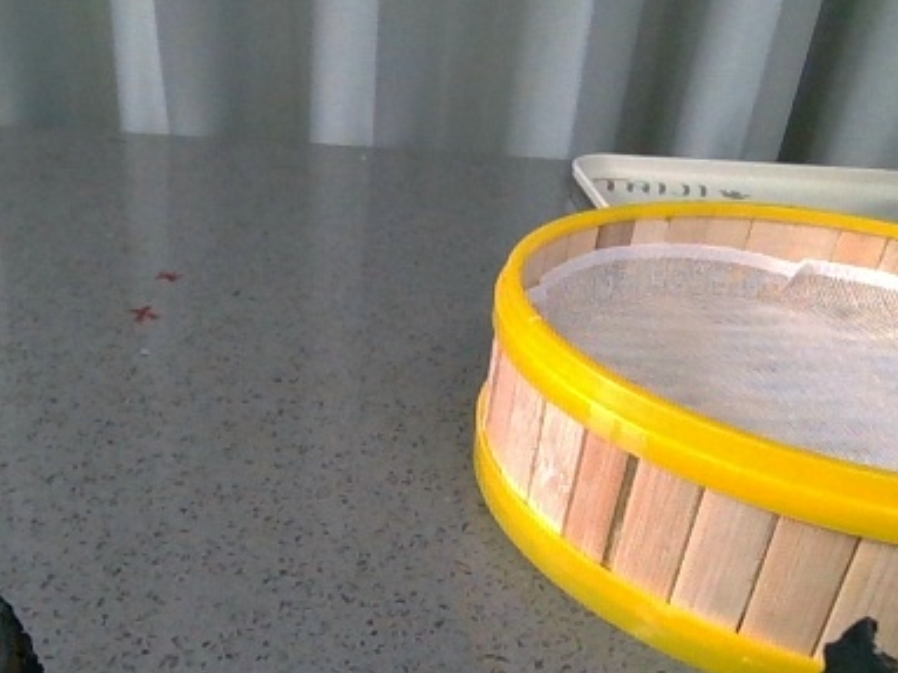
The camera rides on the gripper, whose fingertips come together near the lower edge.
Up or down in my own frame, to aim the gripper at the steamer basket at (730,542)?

Down

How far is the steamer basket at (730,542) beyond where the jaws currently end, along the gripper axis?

4.3 in

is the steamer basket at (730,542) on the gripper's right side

Yes

